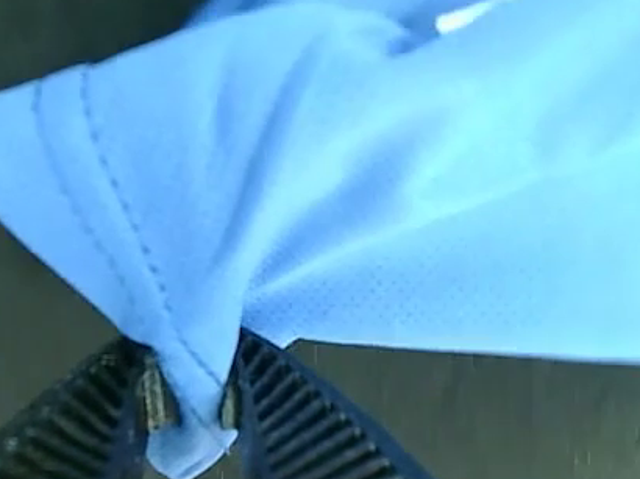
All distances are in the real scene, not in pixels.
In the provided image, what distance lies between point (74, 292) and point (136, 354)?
0.05 m

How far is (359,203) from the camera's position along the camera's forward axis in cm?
12.9

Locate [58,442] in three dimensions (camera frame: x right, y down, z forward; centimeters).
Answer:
(-3.5, 2.7, 9.3)

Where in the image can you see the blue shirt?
[423,192]

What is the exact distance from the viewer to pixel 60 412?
0.10 meters

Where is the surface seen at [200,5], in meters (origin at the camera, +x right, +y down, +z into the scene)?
(-0.020, -0.039, 0.116)

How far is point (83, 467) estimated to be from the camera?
0.09 metres

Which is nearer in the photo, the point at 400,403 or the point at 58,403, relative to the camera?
the point at 58,403

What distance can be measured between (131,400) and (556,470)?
0.17 meters

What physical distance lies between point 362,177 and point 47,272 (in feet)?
0.24

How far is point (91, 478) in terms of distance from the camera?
89mm

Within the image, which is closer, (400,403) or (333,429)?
(333,429)

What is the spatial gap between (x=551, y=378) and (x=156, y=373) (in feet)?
0.39

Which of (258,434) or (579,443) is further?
(579,443)

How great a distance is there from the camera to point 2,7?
113 mm

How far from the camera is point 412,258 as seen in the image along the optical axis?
0.14 metres

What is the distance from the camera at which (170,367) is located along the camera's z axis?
0.12 m

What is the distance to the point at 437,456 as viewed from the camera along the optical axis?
217 millimetres
